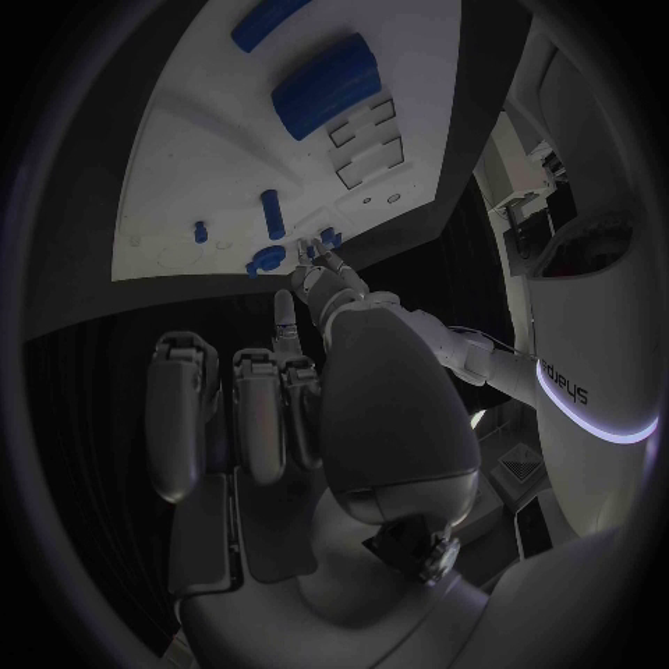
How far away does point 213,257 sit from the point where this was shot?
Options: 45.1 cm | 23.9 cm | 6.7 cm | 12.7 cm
23.9 cm
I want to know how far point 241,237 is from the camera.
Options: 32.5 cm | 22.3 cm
22.3 cm
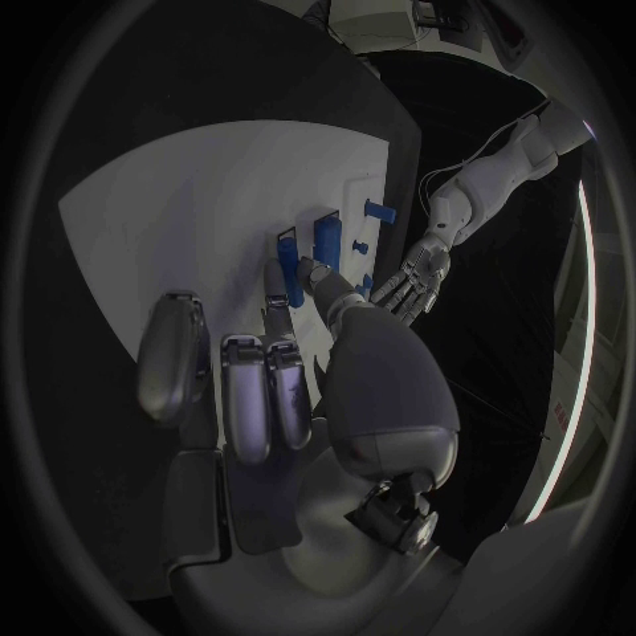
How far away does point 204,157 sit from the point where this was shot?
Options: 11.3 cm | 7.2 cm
7.2 cm
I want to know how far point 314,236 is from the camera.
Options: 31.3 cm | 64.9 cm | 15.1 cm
15.1 cm
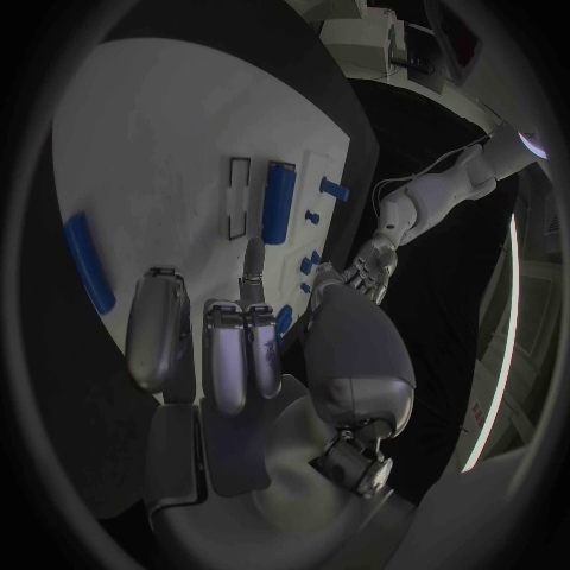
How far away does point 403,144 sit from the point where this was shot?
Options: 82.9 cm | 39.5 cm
82.9 cm
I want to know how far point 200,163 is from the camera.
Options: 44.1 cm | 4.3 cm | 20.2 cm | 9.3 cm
9.3 cm
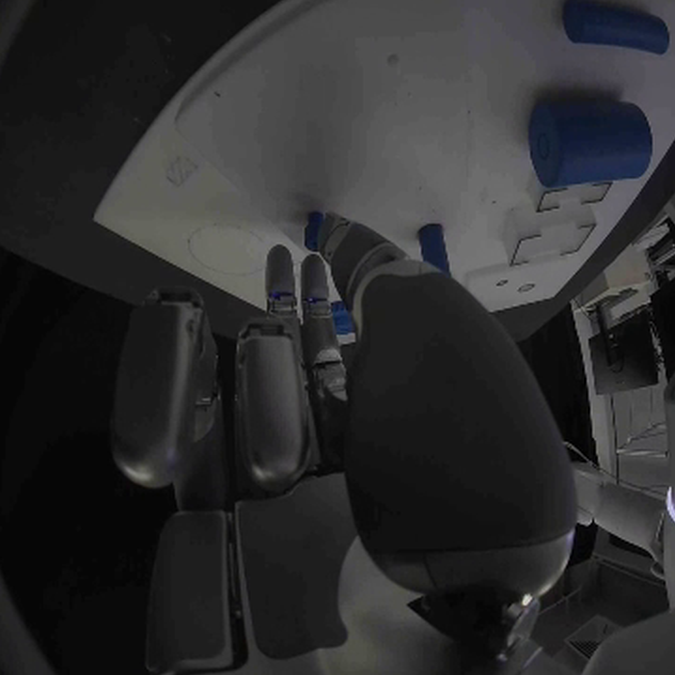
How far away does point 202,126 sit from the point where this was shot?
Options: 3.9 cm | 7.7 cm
7.7 cm
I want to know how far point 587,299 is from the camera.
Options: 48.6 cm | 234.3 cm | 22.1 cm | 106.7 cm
106.7 cm
